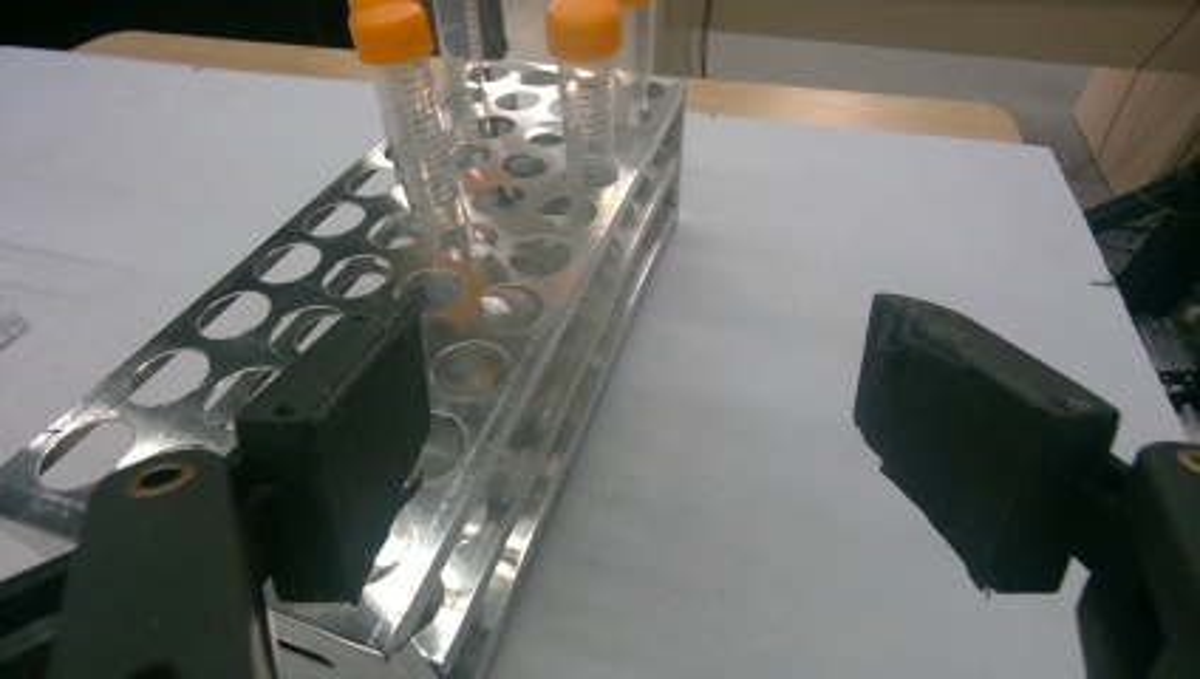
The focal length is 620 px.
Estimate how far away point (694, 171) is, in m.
0.35
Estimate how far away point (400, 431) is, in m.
0.09
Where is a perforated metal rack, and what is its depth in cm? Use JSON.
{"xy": [527, 281], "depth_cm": 17.3}
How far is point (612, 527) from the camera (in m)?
0.20
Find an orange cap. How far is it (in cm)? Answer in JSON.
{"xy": [598, 46], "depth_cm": 16.8}
